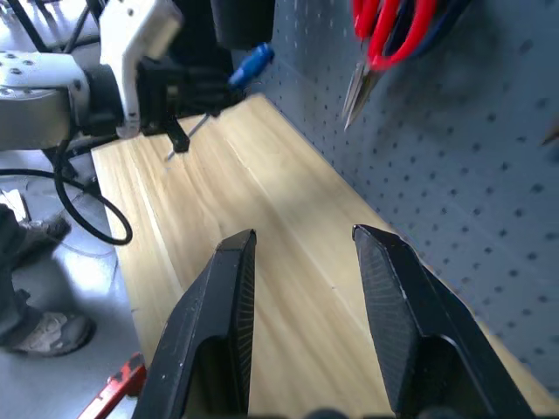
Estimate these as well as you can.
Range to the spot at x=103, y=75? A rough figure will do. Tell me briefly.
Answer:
The z-distance from the camera to the spot at x=103, y=75 is 26 cm.
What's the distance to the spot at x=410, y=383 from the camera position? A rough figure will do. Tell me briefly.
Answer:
The range from the camera to the spot at x=410, y=383 is 7 cm.
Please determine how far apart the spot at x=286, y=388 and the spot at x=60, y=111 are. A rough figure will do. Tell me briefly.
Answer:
The straight-line distance between the spot at x=286, y=388 and the spot at x=60, y=111 is 29 cm.
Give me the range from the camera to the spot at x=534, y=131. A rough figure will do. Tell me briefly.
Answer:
From where the picture was taken, the spot at x=534, y=131 is about 21 cm away.
